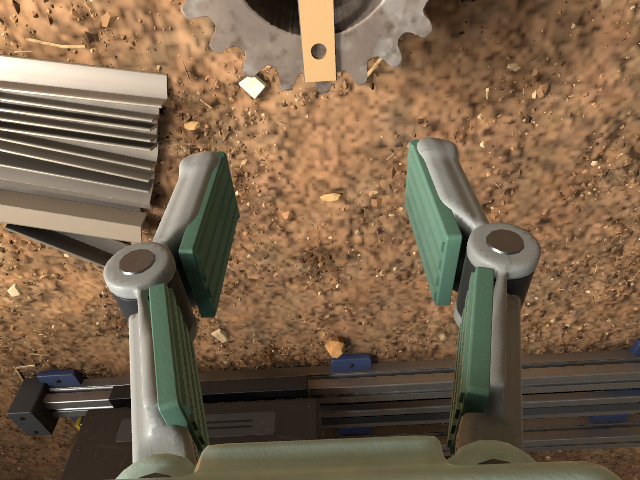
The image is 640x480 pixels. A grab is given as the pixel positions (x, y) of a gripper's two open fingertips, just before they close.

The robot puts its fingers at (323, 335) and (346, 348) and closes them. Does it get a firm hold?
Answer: Yes

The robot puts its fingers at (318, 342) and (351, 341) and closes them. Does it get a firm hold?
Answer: Yes

